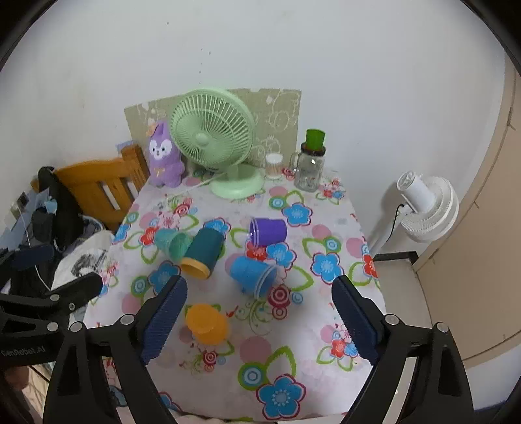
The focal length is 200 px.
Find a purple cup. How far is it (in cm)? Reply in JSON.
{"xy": [266, 231], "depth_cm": 43.2}
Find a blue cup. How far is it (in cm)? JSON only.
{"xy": [256, 277], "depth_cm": 35.1}
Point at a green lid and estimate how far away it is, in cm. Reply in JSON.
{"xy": [313, 136], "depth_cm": 48.8}
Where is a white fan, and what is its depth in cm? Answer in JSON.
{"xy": [429, 212], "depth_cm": 55.0}
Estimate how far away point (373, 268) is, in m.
0.423
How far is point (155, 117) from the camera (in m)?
0.546
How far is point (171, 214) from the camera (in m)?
0.554
